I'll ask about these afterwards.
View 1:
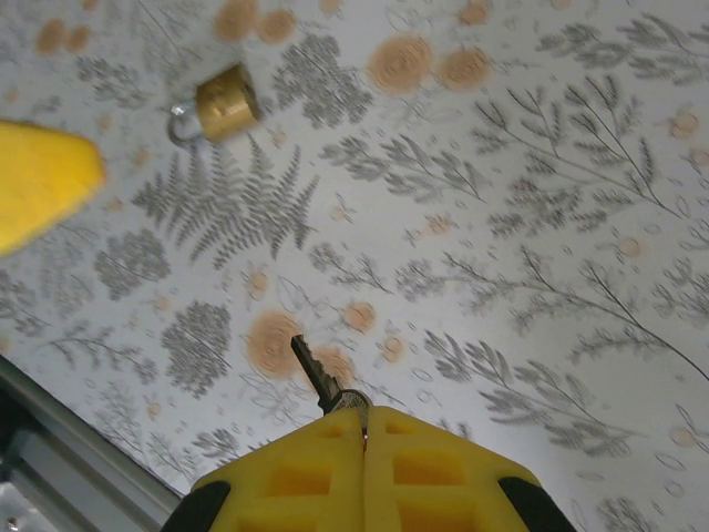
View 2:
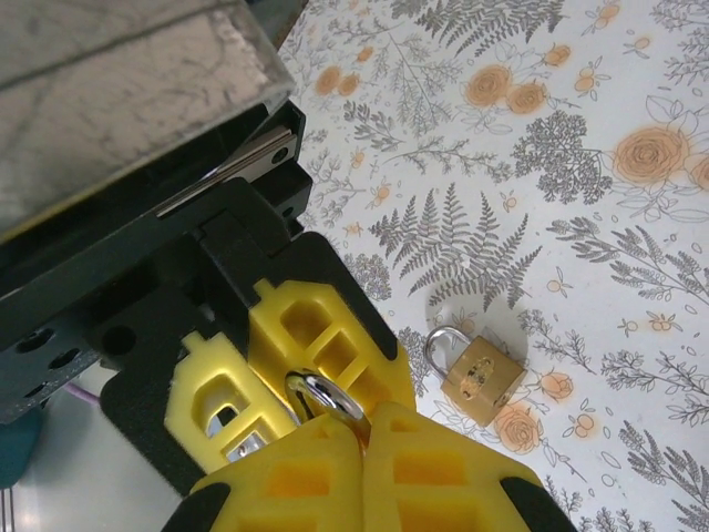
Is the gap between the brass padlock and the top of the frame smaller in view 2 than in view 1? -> No.
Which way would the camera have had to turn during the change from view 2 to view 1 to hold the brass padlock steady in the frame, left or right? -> Left.
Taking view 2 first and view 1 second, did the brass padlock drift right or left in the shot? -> Left.
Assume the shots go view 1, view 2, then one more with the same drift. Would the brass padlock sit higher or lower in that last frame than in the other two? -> Lower.
